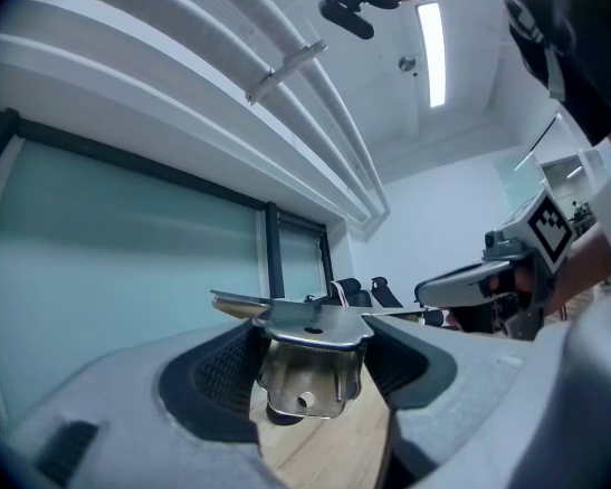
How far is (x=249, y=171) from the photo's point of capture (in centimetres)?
87.0

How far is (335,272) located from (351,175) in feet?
3.470

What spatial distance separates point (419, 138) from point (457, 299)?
3515 mm

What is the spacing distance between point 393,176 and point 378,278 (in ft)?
5.821

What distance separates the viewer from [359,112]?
2.028 meters

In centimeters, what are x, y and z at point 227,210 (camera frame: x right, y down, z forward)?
(-51.5, -22.2, 104.6)

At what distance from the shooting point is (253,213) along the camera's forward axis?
1.243m

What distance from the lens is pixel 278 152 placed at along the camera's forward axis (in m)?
1.049

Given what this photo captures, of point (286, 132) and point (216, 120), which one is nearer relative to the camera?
point (216, 120)

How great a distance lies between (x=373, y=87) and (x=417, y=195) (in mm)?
1732

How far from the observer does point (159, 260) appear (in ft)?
2.165

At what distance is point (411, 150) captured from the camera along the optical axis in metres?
2.433

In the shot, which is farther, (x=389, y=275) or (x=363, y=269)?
(x=389, y=275)

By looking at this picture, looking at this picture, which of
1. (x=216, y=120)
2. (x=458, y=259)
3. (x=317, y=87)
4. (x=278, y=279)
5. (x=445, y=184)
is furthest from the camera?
(x=445, y=184)

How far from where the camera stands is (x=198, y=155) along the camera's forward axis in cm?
67.4

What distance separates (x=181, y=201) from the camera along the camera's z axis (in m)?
0.791

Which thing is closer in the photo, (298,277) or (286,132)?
(286,132)

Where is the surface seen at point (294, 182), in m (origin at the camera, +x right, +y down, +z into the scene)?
(-0.083, -0.448, 1.173)

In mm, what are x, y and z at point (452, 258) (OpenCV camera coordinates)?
(2105, 216, 1938)

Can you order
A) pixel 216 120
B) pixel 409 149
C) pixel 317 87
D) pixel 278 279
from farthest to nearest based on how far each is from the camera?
pixel 409 149 > pixel 278 279 > pixel 216 120 > pixel 317 87

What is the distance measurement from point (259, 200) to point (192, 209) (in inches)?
19.82

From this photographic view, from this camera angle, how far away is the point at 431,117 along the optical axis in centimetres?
211.3

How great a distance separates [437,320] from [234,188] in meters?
2.319
